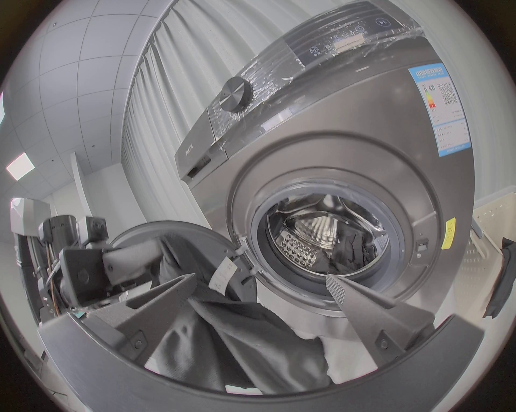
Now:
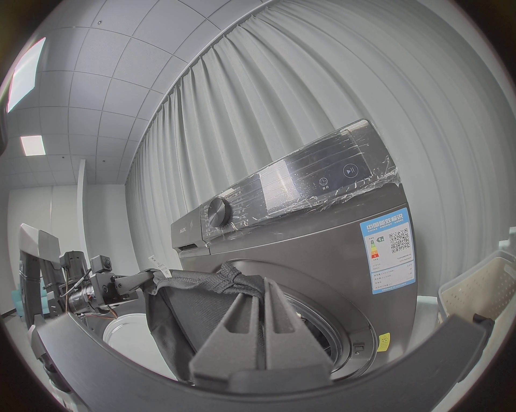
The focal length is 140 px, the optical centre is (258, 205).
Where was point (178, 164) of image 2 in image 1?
[169, 116]
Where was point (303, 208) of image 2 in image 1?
[347, 51]
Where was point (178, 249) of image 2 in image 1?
[187, 177]
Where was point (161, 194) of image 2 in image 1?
[158, 154]
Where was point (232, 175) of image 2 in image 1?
hidden
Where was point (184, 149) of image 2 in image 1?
[172, 98]
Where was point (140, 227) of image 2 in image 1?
[146, 197]
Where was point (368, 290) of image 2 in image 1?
[434, 150]
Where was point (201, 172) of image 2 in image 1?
[196, 114]
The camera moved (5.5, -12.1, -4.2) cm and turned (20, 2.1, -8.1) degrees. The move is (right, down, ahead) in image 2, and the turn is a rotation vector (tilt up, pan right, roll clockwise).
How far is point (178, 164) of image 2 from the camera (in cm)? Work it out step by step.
Same point in image 1: (169, 116)
Lens distortion: too large to triangulate
Depth by eye ≈ 128.7 cm
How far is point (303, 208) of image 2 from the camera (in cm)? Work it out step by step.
Same point in image 1: (347, 51)
Lens distortion: too large to triangulate
Depth by eye ≈ 18.2 cm
